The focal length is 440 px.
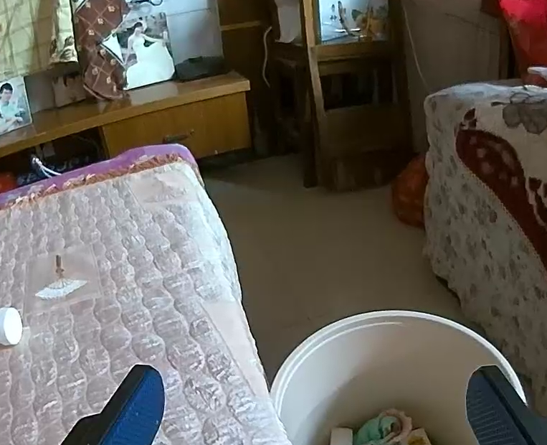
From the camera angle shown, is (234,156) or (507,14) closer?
(507,14)

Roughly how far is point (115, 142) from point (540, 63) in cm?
131.3

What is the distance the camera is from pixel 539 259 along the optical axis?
0.606m

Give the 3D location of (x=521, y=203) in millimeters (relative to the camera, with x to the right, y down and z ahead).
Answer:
(400, -37, 639)

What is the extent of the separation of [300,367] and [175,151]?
52.5 centimetres

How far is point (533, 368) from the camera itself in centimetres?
69.7

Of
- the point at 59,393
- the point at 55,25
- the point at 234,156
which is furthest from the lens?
the point at 234,156

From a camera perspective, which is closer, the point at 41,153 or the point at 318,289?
the point at 318,289

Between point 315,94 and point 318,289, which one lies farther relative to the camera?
point 315,94

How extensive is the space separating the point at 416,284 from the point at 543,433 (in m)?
1.078

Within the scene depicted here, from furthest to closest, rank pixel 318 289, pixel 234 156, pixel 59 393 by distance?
pixel 234 156, pixel 318 289, pixel 59 393

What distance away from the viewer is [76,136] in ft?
4.875

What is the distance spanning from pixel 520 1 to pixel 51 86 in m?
1.643

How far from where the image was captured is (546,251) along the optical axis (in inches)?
23.09

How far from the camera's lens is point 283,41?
5.090ft

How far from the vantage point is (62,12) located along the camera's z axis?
1.289 m

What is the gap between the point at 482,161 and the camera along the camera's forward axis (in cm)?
70.4

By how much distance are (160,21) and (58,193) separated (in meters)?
1.165

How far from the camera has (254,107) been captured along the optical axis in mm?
1808

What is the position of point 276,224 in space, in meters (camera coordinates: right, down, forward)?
(0.009, 0.006, 1.453)

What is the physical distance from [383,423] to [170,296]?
0.319 metres

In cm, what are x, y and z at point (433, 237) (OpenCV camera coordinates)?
(39.2, 3.5, 104.0)

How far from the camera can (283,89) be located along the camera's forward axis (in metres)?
1.676
